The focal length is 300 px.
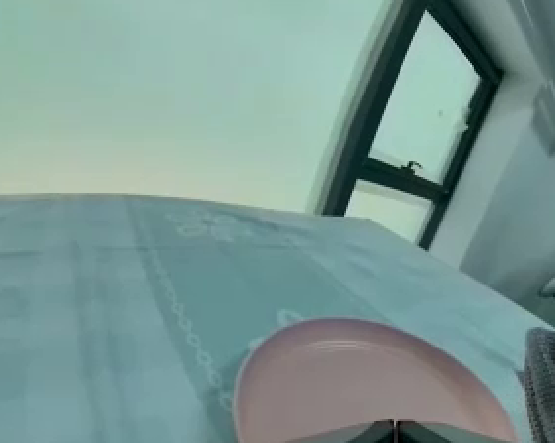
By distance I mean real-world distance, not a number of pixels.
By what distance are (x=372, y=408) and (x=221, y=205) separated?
1.968 ft

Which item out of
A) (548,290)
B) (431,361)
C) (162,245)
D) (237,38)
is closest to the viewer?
(431,361)

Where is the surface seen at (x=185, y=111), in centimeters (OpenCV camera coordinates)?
(-29.9, -34.6, 99.1)

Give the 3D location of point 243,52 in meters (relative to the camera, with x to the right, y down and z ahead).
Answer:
(-0.139, -0.551, 0.986)

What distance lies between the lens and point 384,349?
0.31 m

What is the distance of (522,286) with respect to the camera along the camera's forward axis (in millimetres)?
1924

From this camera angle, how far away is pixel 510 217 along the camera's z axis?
1.96m

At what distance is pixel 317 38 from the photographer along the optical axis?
3.510 ft

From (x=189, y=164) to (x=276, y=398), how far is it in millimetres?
948

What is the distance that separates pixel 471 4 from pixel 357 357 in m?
1.61

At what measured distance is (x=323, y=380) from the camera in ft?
0.84

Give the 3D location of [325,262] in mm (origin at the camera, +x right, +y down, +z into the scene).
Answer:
(88, 77, 561)

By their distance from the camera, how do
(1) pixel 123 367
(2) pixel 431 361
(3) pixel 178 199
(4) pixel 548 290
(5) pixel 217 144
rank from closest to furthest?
(1) pixel 123 367 < (2) pixel 431 361 < (3) pixel 178 199 < (5) pixel 217 144 < (4) pixel 548 290

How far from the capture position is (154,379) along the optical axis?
238 millimetres

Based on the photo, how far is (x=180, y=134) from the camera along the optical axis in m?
1.01

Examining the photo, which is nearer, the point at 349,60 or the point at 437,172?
the point at 349,60

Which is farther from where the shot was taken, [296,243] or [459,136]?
[459,136]

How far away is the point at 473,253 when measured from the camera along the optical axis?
5.472 ft

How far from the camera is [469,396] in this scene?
230mm

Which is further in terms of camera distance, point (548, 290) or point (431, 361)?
point (548, 290)

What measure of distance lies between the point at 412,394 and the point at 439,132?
169.4cm

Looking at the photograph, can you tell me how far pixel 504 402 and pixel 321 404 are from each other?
233mm

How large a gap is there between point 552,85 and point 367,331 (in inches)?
89.92
